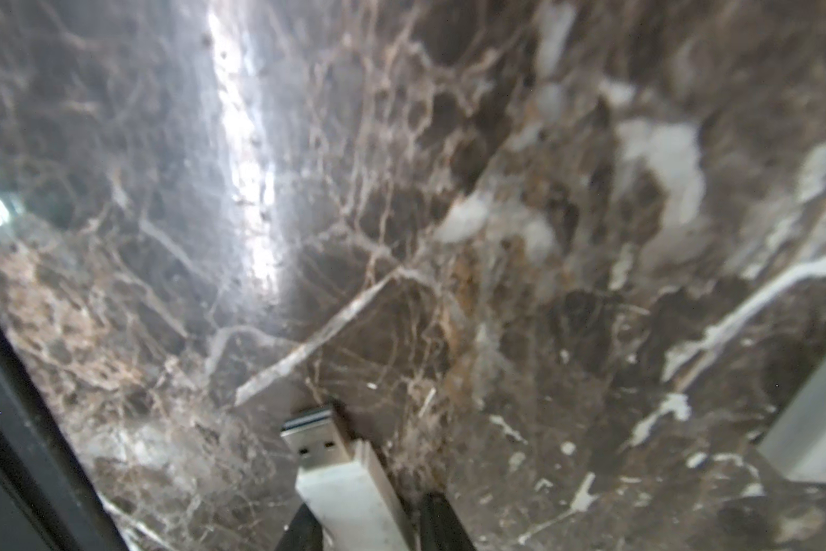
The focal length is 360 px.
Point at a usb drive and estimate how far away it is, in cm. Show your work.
Position in the image: (350, 485)
Edges: (313, 514), (387, 474)
Apparent size = √((387 − 313)² + (514 − 474)²) = 84 px
Physical size ≈ 2.0 cm
Depth = focal length × physical size / apparent size = 360 × 2.0 / 84 = 8.6 cm
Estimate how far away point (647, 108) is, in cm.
5.1
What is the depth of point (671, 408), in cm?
7.7
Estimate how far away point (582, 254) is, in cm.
6.1
